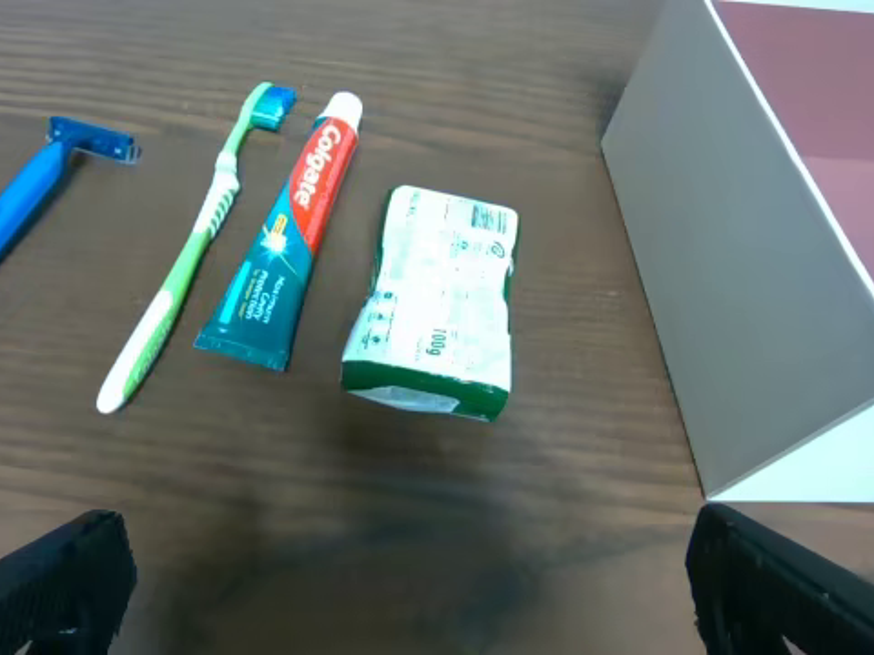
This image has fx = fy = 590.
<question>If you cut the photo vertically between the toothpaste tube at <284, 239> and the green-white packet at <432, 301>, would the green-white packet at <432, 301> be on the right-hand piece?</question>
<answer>Yes</answer>
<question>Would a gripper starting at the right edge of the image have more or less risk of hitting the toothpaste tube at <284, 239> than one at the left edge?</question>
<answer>Less</answer>
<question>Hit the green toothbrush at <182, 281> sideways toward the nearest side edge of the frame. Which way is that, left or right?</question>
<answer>Left</answer>
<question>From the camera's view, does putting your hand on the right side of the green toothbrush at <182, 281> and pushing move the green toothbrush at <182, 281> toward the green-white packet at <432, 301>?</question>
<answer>No</answer>
